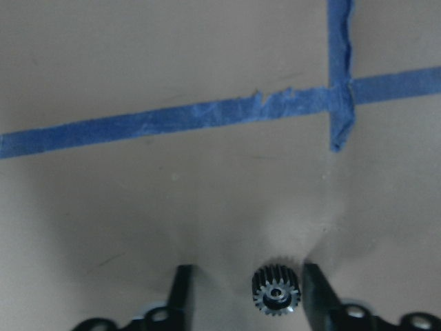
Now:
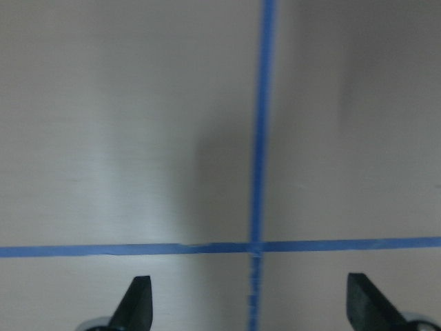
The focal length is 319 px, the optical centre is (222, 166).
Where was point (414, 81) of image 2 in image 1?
out of view
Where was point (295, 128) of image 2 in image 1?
out of view
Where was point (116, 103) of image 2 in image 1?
out of view
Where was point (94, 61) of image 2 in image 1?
out of view
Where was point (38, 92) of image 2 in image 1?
out of view
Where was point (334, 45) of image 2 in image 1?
out of view
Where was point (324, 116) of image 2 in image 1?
out of view
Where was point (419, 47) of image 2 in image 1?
out of view
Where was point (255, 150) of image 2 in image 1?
out of view
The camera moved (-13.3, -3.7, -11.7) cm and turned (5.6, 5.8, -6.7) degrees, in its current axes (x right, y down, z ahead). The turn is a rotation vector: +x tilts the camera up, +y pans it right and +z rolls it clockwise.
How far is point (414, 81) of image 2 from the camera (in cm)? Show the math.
In image 1: out of view, so can't triangulate
Depth by eye ≈ 21.8 cm
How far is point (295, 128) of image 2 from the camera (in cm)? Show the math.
In image 1: out of view, so can't triangulate
Depth by eye ≈ 22.3 cm
